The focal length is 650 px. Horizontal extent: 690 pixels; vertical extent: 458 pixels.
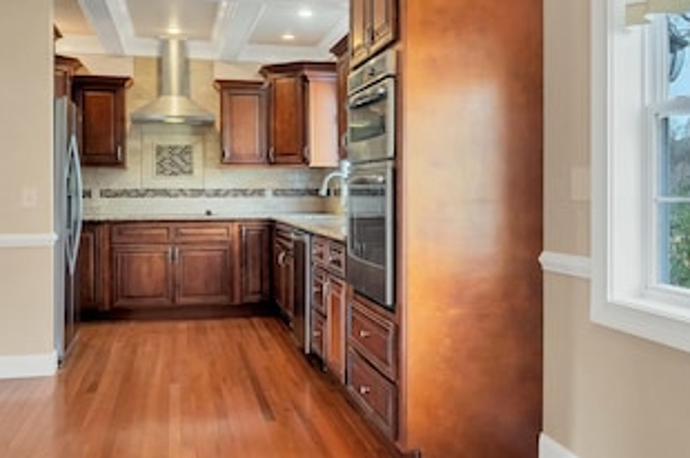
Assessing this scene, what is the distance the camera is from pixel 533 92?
2.65m

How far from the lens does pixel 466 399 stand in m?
2.67

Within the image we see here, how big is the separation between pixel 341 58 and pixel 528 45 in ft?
9.39

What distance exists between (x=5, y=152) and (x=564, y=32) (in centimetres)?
328

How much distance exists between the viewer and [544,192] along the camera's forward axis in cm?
268

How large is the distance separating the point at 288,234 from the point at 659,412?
3368 mm

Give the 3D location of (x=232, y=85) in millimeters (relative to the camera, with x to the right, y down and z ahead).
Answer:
(-1052, -1351, 6093)

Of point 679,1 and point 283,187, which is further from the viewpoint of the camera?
point 283,187

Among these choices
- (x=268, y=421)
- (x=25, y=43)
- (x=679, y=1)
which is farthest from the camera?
(x=25, y=43)

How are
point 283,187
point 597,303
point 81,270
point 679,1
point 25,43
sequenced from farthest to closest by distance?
point 283,187 → point 81,270 → point 25,43 → point 597,303 → point 679,1

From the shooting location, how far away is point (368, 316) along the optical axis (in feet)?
9.87

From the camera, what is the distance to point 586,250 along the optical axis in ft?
7.97

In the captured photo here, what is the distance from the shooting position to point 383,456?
2.85 metres

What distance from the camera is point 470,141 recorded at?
8.58 ft

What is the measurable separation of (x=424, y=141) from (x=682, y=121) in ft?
2.97

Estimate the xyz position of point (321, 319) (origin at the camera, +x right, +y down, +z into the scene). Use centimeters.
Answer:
(-14, 55, 403)

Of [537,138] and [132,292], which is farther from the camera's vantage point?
[132,292]

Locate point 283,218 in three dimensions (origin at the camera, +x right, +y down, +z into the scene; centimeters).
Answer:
(-52, -9, 554)

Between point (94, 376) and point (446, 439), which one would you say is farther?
point (94, 376)

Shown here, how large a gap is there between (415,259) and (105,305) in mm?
3862

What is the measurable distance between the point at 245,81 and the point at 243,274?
1862mm

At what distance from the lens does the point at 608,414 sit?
7.68ft

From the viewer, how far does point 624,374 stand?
227 centimetres
